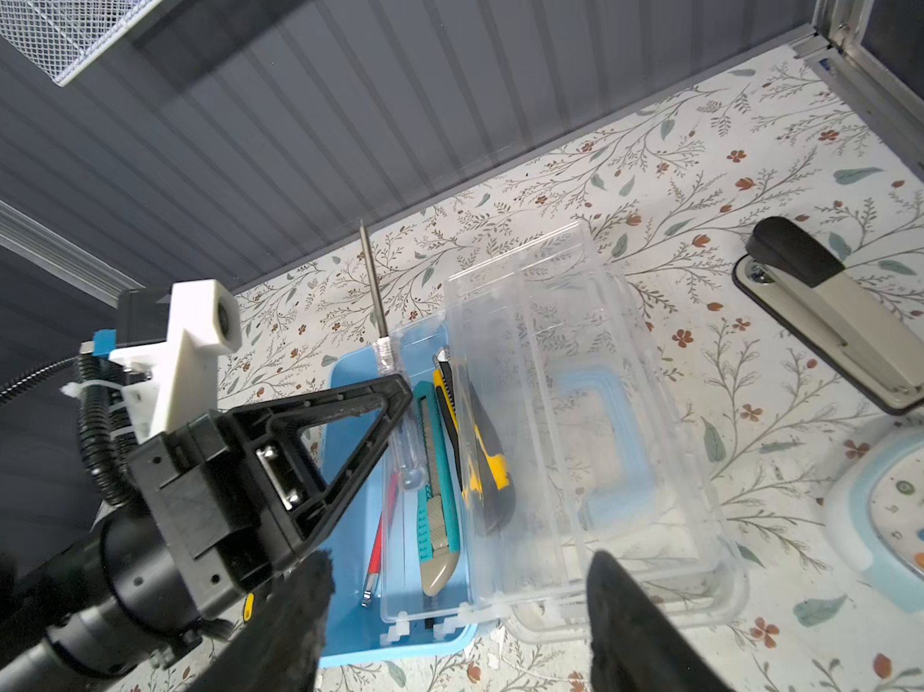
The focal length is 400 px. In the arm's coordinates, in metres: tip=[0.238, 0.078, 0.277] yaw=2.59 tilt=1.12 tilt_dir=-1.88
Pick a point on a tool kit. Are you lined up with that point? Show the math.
Tool kit: pixel (342, 555)
Where the gripper would land if lowered straight down: (614, 614)
Offset right in the picture ~ -0.234 m
Offset up in the picture ~ 0.048 m
Picture right, in the arm's axes = (cos(yaw), sin(yaw)) = (cos(2.59), sin(2.59)) = (-0.852, 0.524)
Picture up, in the arm's axes = (-sin(yaw), cos(yaw)) = (-0.524, -0.852)
Move = offset right * picture right + offset up * picture up = -0.234 * (-0.852, 0.524) + 0.048 * (-0.524, -0.852) = (0.174, -0.164) m
Target = tip + move = (0.238, 0.078) + (0.174, -0.164) = (0.412, -0.086) m
Length of the move = sqrt(0.174**2 + (-0.164)**2) = 0.239 m
Lined up (within 0.02 m)? 0.239 >= 0.02, so no
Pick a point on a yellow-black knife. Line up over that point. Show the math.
Yellow-black knife: pixel (483, 468)
Where the gripper would land if lowered straight down: (614, 614)
Offset right in the picture ~ -0.062 m
Offset up in the picture ~ 0.084 m
Picture right, in the arm's axes = (cos(yaw), sin(yaw)) = (cos(2.59), sin(2.59)) = (-0.852, 0.524)
Picture up, in the arm's axes = (-sin(yaw), cos(yaw)) = (-0.524, -0.852)
Move = offset right * picture right + offset up * picture up = -0.062 * (-0.852, 0.524) + 0.084 * (-0.524, -0.852) = (0.009, -0.104) m
Target = tip + move = (0.238, 0.078) + (0.009, -0.104) = (0.247, -0.026) m
Length of the move = sqrt(0.009**2 + (-0.104)**2) = 0.104 m
Lined up to begin with (within 0.02 m)? 0.104 >= 0.02, so no
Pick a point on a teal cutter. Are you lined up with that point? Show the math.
Teal cutter: pixel (437, 492)
Where the gripper would land if lowered straight down: (614, 614)
Offset right in the picture ~ -0.105 m
Offset up in the picture ~ 0.075 m
Picture right, in the arm's axes = (cos(yaw), sin(yaw)) = (cos(2.59), sin(2.59)) = (-0.852, 0.524)
Picture up, in the arm's axes = (-sin(yaw), cos(yaw)) = (-0.524, -0.852)
Move = offset right * picture right + offset up * picture up = -0.105 * (-0.852, 0.524) + 0.075 * (-0.524, -0.852) = (0.050, -0.119) m
Target = tip + move = (0.238, 0.078) + (0.050, -0.119) = (0.288, -0.041) m
Length of the move = sqrt(0.050**2 + (-0.119)**2) = 0.129 m
Lined up (within 0.02 m)? 0.129 >= 0.02, so no
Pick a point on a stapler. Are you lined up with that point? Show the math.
Stapler: pixel (840, 314)
Where the gripper would land if lowered straight down: (614, 614)
Offset right in the picture ~ 0.193 m
Offset up in the picture ~ 0.161 m
Picture right, in the arm's axes = (cos(yaw), sin(yaw)) = (cos(2.59), sin(2.59)) = (-0.852, 0.524)
Picture up, in the arm's axes = (-sin(yaw), cos(yaw)) = (-0.524, -0.852)
Move = offset right * picture right + offset up * picture up = 0.193 * (-0.852, 0.524) + 0.161 * (-0.524, -0.852) = (-0.249, -0.036) m
Target = tip + move = (0.238, 0.078) + (-0.249, -0.036) = (-0.011, 0.042) m
Length of the move = sqrt((-0.249)**2 + (-0.036)**2) = 0.252 m
Lined up (within 0.02 m)? 0.252 >= 0.02, so no
